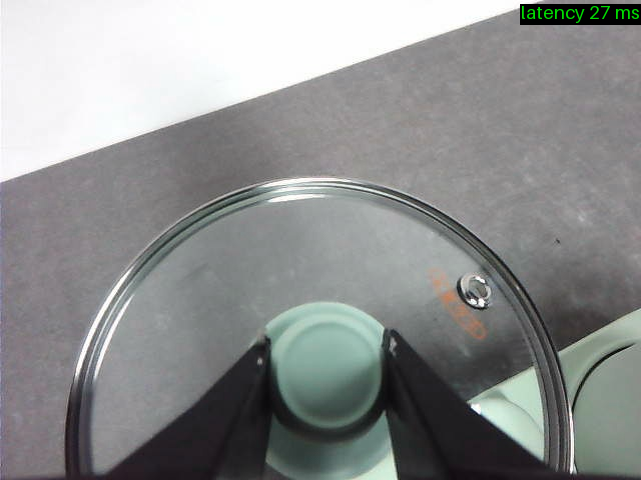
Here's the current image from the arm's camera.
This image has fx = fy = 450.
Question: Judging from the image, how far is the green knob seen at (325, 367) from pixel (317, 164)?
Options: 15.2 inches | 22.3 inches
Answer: 15.2 inches

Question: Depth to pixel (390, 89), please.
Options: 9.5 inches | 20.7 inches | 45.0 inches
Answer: 20.7 inches

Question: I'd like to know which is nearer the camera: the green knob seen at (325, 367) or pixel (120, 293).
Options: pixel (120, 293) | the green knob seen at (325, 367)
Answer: the green knob seen at (325, 367)

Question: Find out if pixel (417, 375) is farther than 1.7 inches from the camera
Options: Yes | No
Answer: Yes

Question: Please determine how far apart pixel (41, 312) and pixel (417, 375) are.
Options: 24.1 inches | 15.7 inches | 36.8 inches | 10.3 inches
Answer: 15.7 inches

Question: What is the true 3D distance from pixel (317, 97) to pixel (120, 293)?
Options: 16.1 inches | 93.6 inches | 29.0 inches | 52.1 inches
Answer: 16.1 inches

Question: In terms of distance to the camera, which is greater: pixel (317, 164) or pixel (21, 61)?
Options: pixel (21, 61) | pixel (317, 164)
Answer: pixel (317, 164)

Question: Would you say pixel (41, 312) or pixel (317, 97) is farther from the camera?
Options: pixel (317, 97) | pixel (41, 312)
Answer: pixel (317, 97)

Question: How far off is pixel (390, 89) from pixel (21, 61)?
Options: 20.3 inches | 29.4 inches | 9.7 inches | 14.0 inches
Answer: 14.0 inches

